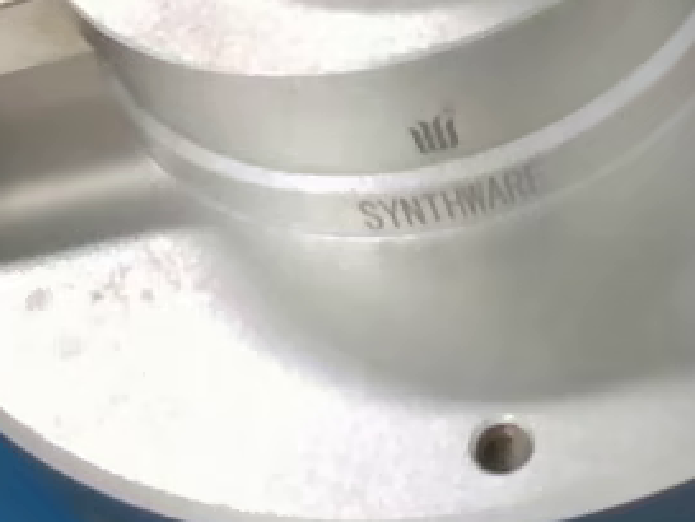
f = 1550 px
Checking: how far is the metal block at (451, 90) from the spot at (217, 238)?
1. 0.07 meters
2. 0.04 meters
2
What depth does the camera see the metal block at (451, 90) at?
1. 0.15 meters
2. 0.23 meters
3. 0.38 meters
1
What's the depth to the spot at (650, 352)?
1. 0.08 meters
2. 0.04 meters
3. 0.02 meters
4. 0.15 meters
4
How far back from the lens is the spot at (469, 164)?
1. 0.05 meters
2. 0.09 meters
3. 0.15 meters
3
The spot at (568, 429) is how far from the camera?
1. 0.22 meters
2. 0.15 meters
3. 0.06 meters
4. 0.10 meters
2
